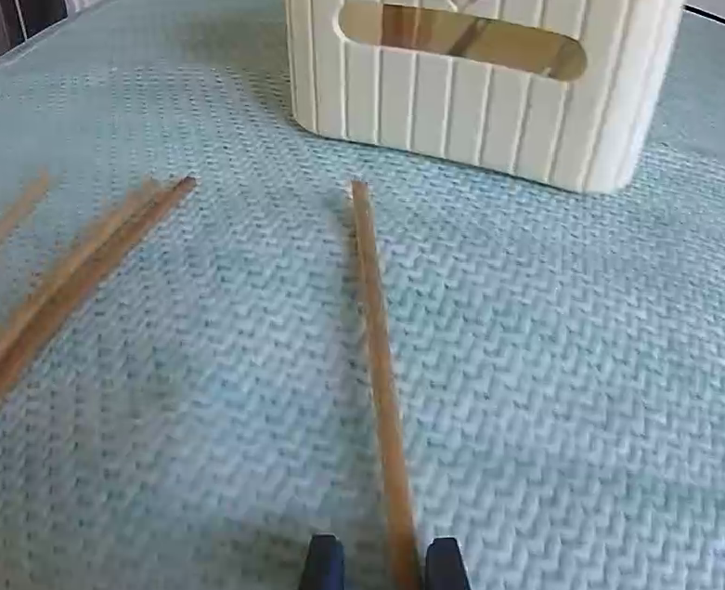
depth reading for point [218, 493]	132 millimetres
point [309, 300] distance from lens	181 millimetres
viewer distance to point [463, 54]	206 millimetres
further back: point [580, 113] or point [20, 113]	point [20, 113]
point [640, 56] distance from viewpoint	182 millimetres
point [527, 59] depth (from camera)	198 millimetres
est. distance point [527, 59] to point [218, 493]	182 millimetres
